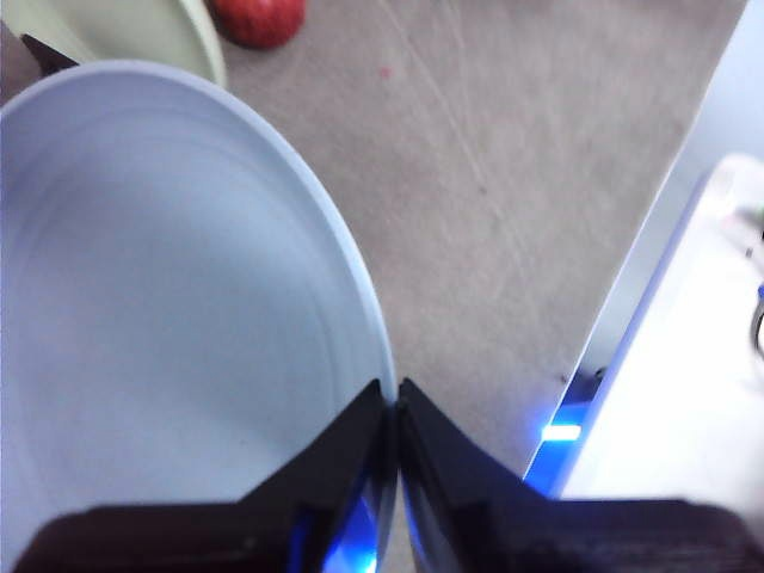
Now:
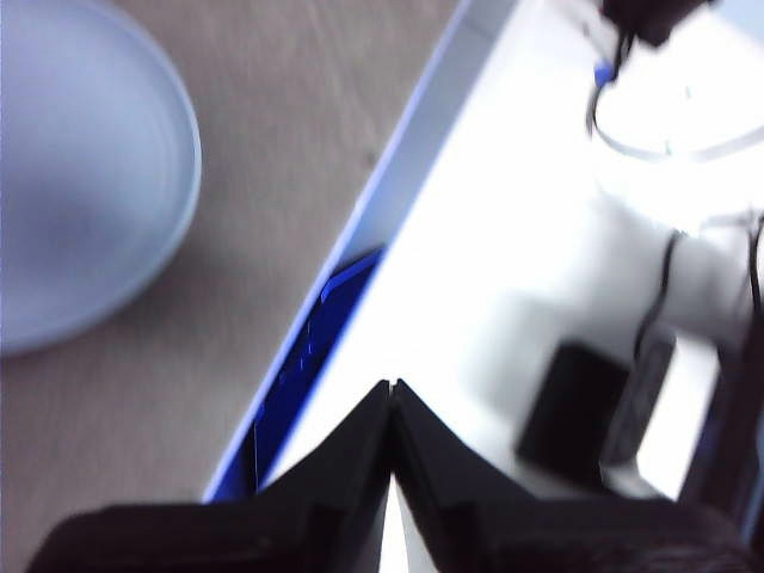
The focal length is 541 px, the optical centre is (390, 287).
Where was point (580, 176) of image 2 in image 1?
[743, 385]
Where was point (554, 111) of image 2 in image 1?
[720, 328]
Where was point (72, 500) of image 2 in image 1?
out of view
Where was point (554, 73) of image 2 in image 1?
[720, 294]
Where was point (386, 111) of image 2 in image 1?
[574, 337]
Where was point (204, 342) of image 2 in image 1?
hidden
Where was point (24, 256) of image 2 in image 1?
hidden
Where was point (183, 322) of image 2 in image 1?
hidden
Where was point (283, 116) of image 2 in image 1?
[494, 344]
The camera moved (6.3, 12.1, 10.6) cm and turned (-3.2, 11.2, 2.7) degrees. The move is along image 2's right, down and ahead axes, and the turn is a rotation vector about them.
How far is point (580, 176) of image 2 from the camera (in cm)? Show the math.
Match in image 1: (743, 385)
Lens distortion: small
Corrected for the turn = (743, 385) rotated by (3.2, -11.2, -2.7) degrees = (609, 333)
Disparity in y = 333 − 176 = 157 px
Pixels from centre = 333 − 287 = 46 px
Depth = (focal length × move down − pixels from centre × move ahead) ÷ disparity = (541 × 12.1 − 46 × 10.6) ÷ 157 = (6546.1 − 487.6) ÷ 157 = 6058.5 ÷ 157 = 38.6 cm
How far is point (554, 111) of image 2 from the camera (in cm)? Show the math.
Match in image 1: (720, 328)
Lens distortion: small
Corrected for the turn = (720, 328) rotated by (3.2, -11.2, -2.7) degrees = (589, 283)
Disparity in y = 283 − 111 = 172 px
Pixels from centre = 283 − 287 = -4 px
Depth = (focal length × move down − pixels from centre × move ahead) ÷ disparity = (541 × 12.1 − (-4) × 10.6) ÷ 172 = (6546.1 − (-42.4)) ÷ 172 = 6588.5 ÷ 172 = 38.3 cm
